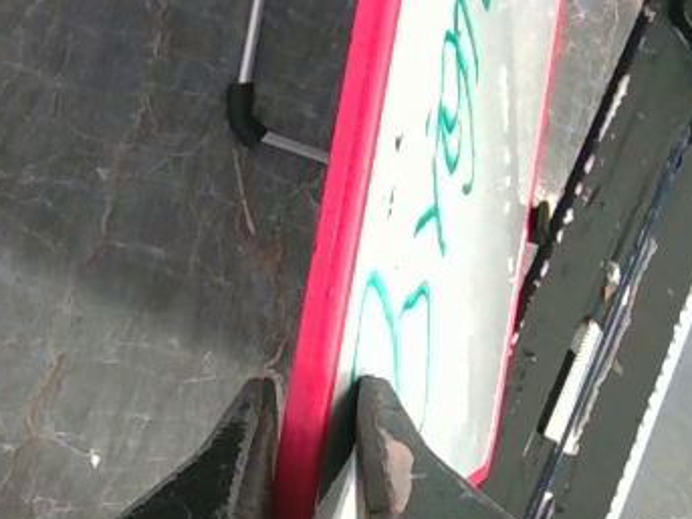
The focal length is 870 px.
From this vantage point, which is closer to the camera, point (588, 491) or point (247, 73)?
point (247, 73)

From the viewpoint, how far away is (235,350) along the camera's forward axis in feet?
1.163

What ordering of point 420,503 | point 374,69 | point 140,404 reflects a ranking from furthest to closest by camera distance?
1. point 140,404
2. point 374,69
3. point 420,503

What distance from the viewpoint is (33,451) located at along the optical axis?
30.8cm

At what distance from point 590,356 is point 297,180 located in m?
0.206

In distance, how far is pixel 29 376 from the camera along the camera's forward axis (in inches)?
12.09

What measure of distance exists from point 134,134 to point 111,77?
2.2 centimetres

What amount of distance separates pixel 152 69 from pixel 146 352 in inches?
4.27

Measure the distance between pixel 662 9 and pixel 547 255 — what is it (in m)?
0.170

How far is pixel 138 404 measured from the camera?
33.0 centimetres

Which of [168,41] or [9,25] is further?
[168,41]

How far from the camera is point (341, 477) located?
0.136 m

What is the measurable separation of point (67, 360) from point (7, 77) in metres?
0.102

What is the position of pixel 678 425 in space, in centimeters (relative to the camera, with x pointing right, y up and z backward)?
(19.9, -9.9, -52.3)

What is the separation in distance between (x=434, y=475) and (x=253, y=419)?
3.1 centimetres

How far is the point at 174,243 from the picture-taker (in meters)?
0.340

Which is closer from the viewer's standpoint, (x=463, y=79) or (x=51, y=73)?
(x=463, y=79)

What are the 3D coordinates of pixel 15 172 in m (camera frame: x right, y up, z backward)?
(-0.117, 0.030, -0.305)

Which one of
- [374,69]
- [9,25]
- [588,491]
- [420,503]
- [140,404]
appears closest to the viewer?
[420,503]

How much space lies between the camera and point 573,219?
0.474 metres

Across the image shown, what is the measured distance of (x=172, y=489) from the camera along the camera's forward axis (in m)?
0.097

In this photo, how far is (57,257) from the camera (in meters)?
0.313

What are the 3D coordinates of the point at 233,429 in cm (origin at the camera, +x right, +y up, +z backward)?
(-1.6, -2.3, -11.8)
